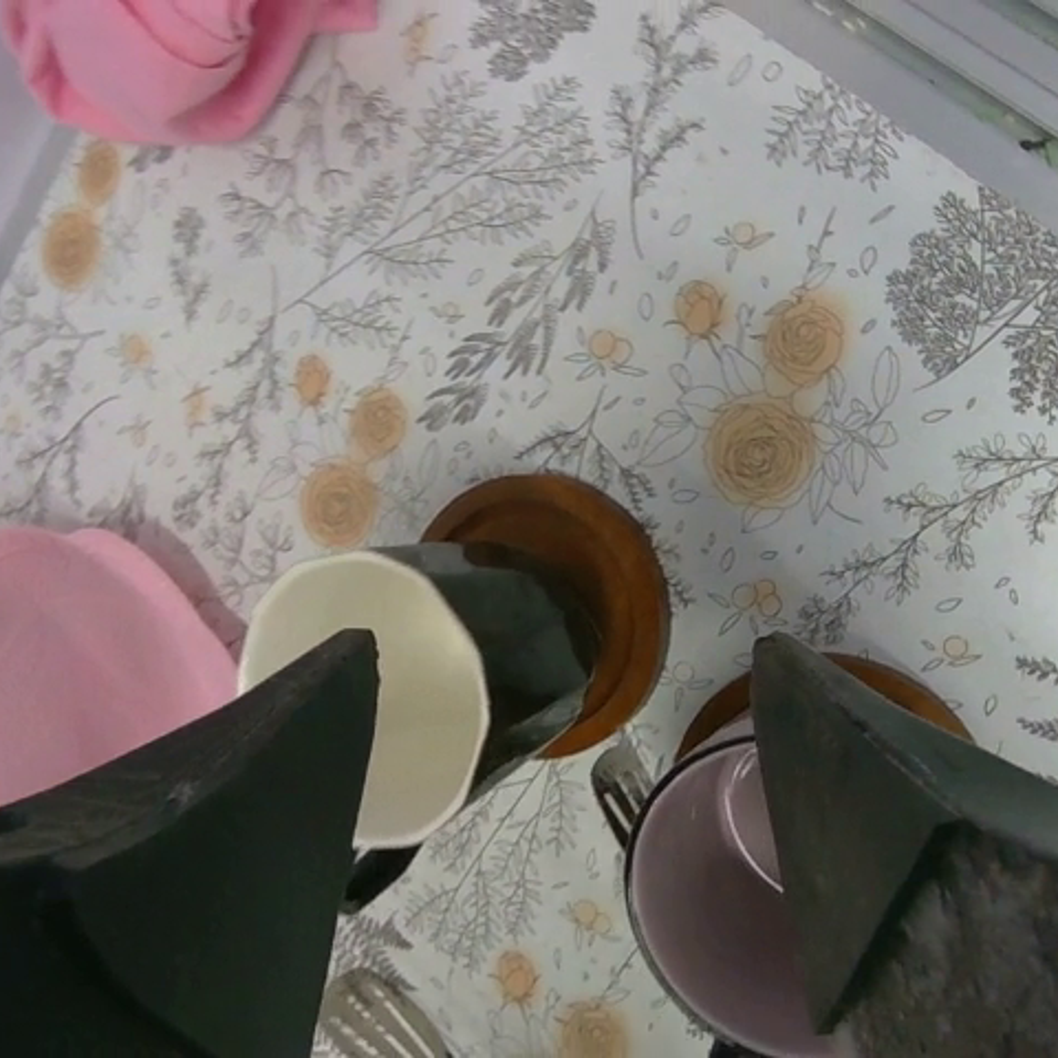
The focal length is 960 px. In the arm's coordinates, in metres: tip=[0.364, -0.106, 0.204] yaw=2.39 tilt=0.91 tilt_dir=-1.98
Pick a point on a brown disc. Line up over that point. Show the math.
Brown disc: pixel (547, 516)
Spot straight below the gripper: (799, 571)
Offset right in the picture ≈ -0.091 m
Offset up in the picture ≈ 0.019 m
Picture right, in the arm's axes = (cos(yaw), sin(yaw)) = (cos(2.39), sin(2.39)) = (-0.731, 0.683)
Picture up, in the arm's axes = (-sin(yaw), cos(yaw)) = (-0.683, -0.731)
Move = offset right · picture right + offset up · picture up = -0.091 · (-0.731, 0.683) + 0.019 · (-0.683, -0.731) = (0.054, -0.076) m
New position = tip + move = (0.364, -0.106) + (0.054, -0.076) = (0.418, -0.182) m
Length of the move = √(0.054² + (-0.076)²) = 0.093 m
Lined up to begin with (within 0.02 m)? 0.093 ≥ 0.02, so no
